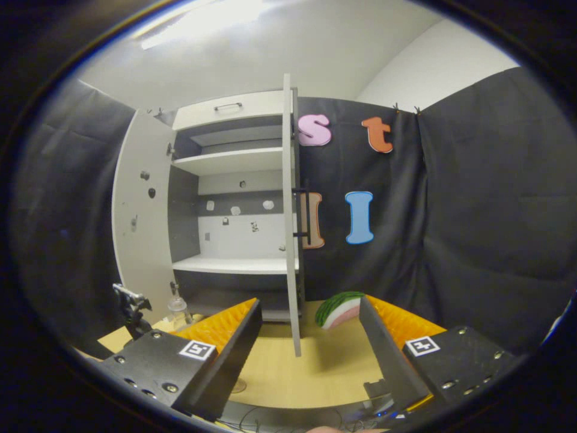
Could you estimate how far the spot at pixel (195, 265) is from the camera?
The picture puts the spot at pixel (195, 265) at a depth of 25.2 inches.

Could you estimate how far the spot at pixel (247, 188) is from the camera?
The picture puts the spot at pixel (247, 188) at a depth of 33.6 inches.

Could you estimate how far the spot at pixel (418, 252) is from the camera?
The picture puts the spot at pixel (418, 252) at a depth of 37.0 inches.

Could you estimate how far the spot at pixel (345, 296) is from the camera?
The picture puts the spot at pixel (345, 296) at a depth of 28.8 inches.

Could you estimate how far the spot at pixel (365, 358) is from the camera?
The picture puts the spot at pixel (365, 358) at a depth of 17.8 inches.

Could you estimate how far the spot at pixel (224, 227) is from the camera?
The picture puts the spot at pixel (224, 227) at a depth of 33.7 inches.

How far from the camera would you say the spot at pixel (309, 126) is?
The spot at pixel (309, 126) sits 37.3 inches from the camera.

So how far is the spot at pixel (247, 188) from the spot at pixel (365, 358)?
The straight-line distance between the spot at pixel (247, 188) and the spot at pixel (365, 358) is 36.5 inches.

